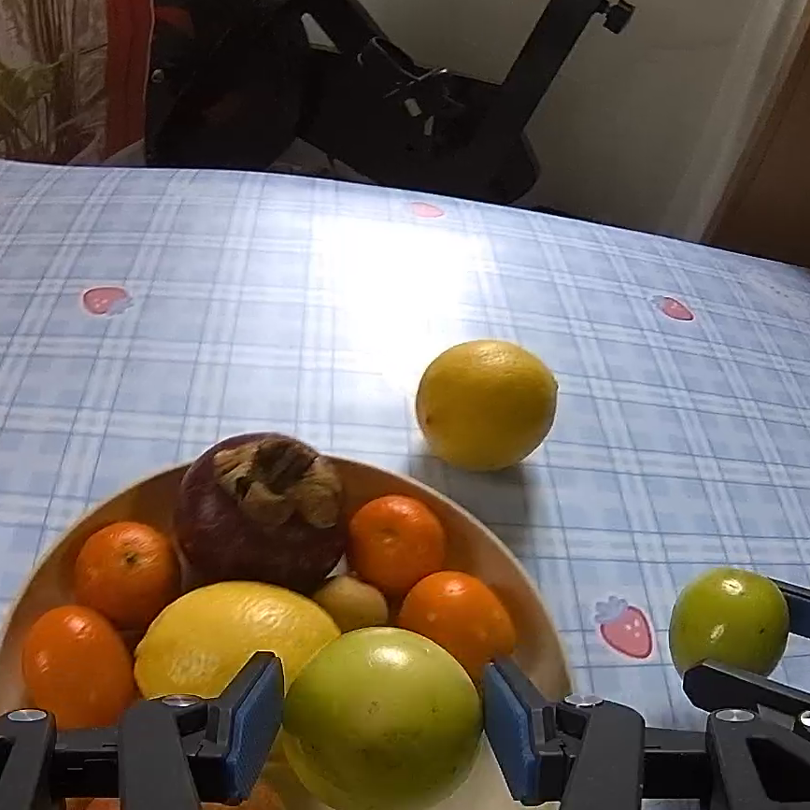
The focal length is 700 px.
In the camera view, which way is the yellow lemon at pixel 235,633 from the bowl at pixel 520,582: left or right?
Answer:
Left.
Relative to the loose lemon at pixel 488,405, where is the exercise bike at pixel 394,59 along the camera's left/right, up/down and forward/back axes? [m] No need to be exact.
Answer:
Left: 0.02 m, up: 0.51 m and forward: 0.47 m.
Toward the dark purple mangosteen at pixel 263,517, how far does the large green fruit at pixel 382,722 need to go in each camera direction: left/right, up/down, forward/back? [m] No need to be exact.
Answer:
Left: 0.04 m, up: 0.04 m and forward: 0.08 m.
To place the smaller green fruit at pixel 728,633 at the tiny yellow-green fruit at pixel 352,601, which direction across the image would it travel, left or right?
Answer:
Left.
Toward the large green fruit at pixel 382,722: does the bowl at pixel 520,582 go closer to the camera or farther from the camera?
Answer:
Closer.
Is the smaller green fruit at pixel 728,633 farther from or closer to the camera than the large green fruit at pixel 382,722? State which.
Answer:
Farther.
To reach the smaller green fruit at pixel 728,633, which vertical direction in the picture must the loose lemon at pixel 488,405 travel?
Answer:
Down.
